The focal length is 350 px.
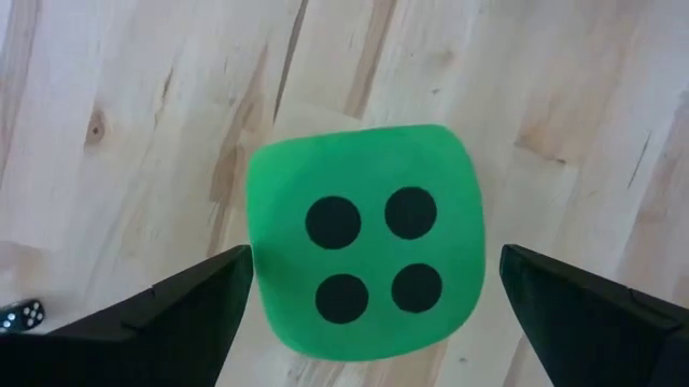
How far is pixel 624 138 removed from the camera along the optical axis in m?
0.201

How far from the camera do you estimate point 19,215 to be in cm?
17.2

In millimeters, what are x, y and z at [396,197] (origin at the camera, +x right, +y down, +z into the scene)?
(15, 0, 105)

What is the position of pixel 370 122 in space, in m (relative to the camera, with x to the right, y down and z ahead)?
(0.012, -0.040, 0.186)

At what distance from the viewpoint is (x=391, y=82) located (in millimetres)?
184

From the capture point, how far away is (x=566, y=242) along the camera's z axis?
8.07 inches

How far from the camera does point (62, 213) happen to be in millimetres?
174

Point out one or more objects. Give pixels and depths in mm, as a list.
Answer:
- green die (364, 238): 106 mm

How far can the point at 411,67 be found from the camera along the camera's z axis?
185 millimetres

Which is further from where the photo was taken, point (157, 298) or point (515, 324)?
point (515, 324)

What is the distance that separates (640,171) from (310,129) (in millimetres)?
195

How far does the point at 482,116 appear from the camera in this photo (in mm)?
192

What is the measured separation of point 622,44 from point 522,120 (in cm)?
7.2

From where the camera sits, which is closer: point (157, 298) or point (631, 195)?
point (157, 298)

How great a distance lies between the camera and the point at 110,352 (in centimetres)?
5.2

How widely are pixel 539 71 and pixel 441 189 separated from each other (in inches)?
5.29

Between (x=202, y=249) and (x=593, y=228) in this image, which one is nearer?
(x=202, y=249)

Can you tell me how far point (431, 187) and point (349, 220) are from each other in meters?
0.027
